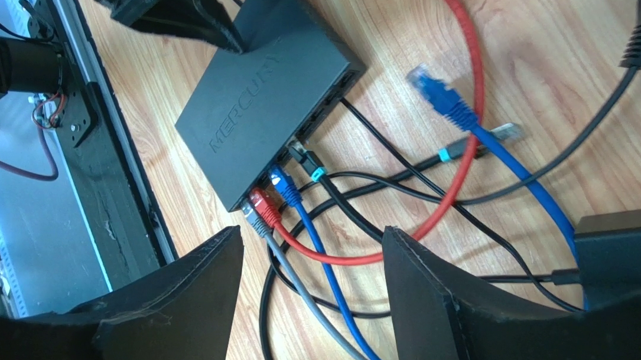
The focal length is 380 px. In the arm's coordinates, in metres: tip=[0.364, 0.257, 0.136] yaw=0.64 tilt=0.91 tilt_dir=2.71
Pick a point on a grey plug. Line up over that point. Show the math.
Grey plug: at (254, 219)
Spot straight below the gripper: (411, 200)
Error right in the image ≈ -0.127 m
Error up in the image ≈ -0.021 m
Image right, in the arm's axes = (cos(yaw), sin(yaw)) = (cos(0.64), sin(0.64)) = (0.802, 0.597)
Image up, in the arm's axes = (-sin(yaw), cos(yaw)) = (-0.597, 0.802)
Move = error right × image right + error up × image up = -0.127 × (0.802, 0.597) + (-0.021) × (-0.597, 0.802) = (-0.089, -0.093) m
Target = tip + move = (0.364, 0.257) + (-0.089, -0.093) = (0.275, 0.164) m
Distance to move = √((-0.089)² + (-0.093)²) = 0.129 m
Lined up to begin with (within 0.02 m)? 0.129 ≥ 0.02, so no
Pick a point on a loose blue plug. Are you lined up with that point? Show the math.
Loose blue plug: at (436, 92)
Spot straight below the gripper: (411, 200)
Error right in the image ≈ 0.027 m
Error up in the image ≈ 0.062 m
Image right, in the arm's axes = (cos(yaw), sin(yaw)) = (cos(0.64), sin(0.64)) = (0.802, 0.597)
Image up, in the arm's axes = (-sin(yaw), cos(yaw)) = (-0.597, 0.802)
Move = error right × image right + error up × image up = 0.027 × (0.802, 0.597) + 0.062 × (-0.597, 0.802) = (-0.015, 0.066) m
Target = tip + move = (0.364, 0.257) + (-0.015, 0.066) = (0.349, 0.323) m
Distance to move = √((-0.015)² + 0.066²) = 0.068 m
Lined up (within 0.02 m)? 0.068 ≥ 0.02, so no
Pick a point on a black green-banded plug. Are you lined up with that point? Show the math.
Black green-banded plug: at (303, 159)
Spot straight below the gripper: (411, 200)
Error right in the image ≈ -0.074 m
Error up in the image ≈ 0.028 m
Image right, in the arm's axes = (cos(yaw), sin(yaw)) = (cos(0.64), sin(0.64)) = (0.802, 0.597)
Image up, in the arm's axes = (-sin(yaw), cos(yaw)) = (-0.597, 0.802)
Move = error right × image right + error up × image up = -0.074 × (0.802, 0.597) + 0.028 × (-0.597, 0.802) = (-0.076, -0.022) m
Target = tip + move = (0.364, 0.257) + (-0.076, -0.022) = (0.288, 0.235) m
Distance to move = √((-0.076)² + (-0.022)²) = 0.079 m
Lined up (within 0.02 m)? 0.079 ≥ 0.02, so no
